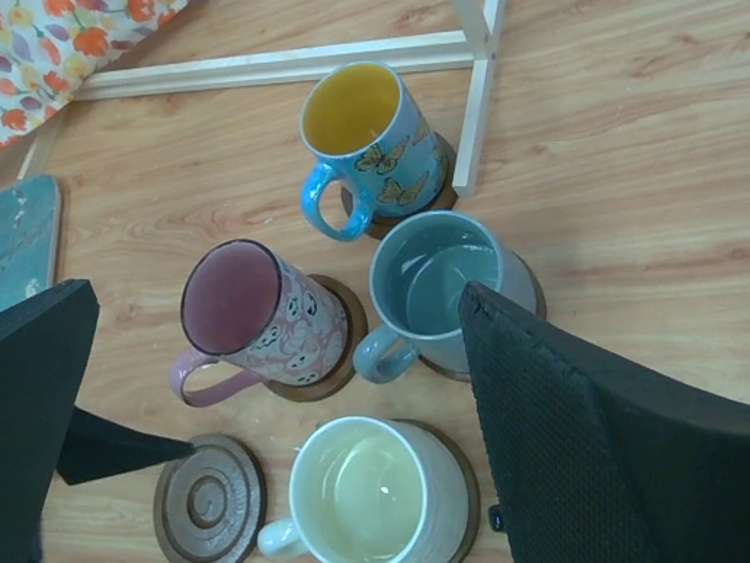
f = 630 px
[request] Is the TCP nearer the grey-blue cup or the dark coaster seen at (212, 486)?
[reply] grey-blue cup
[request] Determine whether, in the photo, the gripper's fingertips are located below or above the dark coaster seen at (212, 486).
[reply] above
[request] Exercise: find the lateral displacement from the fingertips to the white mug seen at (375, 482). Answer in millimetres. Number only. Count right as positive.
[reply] 64
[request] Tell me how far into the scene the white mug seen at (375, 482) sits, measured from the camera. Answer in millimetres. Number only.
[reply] 456
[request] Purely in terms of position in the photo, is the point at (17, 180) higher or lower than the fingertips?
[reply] higher
